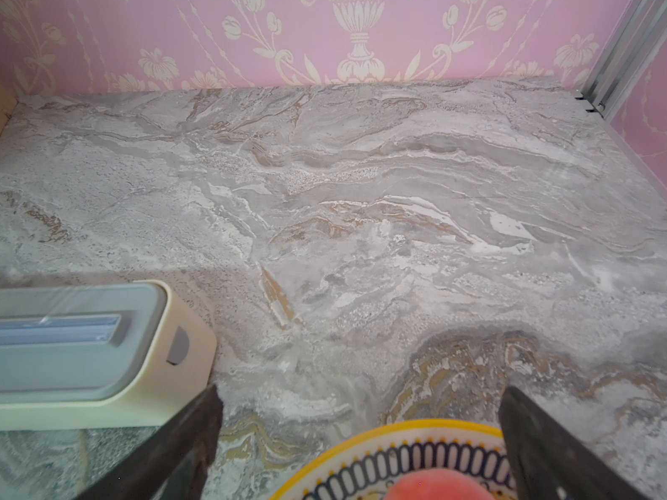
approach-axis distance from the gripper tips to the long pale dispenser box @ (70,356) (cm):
2.3
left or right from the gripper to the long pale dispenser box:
left
